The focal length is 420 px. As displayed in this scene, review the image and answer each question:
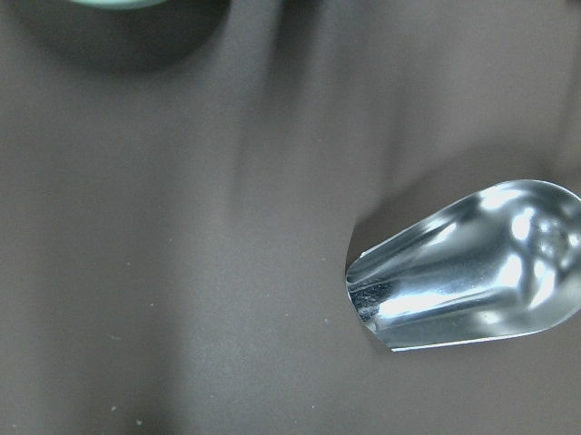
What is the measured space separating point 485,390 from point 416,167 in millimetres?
168

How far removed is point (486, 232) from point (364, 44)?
0.136m

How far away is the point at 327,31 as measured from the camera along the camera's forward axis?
0.825 feet

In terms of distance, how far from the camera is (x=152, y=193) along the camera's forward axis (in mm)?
257

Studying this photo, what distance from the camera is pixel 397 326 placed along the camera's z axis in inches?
10.77

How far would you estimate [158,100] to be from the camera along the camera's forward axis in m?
0.249

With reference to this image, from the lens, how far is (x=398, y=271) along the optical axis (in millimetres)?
266

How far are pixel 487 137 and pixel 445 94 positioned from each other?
0.131ft

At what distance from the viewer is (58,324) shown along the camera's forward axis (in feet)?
0.868

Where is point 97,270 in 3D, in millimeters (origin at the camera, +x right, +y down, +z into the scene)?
(-121, 34, 261)

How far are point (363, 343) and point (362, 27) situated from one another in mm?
203

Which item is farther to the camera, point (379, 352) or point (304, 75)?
point (379, 352)

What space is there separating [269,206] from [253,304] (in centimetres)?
6.6

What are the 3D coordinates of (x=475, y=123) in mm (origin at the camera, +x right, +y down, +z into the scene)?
(117, -59, 268)

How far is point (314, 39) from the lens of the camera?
0.251m

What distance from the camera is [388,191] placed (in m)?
0.270

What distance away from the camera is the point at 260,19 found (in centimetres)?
24.7

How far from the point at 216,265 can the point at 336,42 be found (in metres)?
0.157

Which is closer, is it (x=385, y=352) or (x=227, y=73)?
(x=227, y=73)

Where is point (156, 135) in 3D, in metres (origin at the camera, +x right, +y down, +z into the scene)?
(-0.081, -0.048, 0.252)

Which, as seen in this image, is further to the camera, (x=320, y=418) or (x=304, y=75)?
(x=320, y=418)
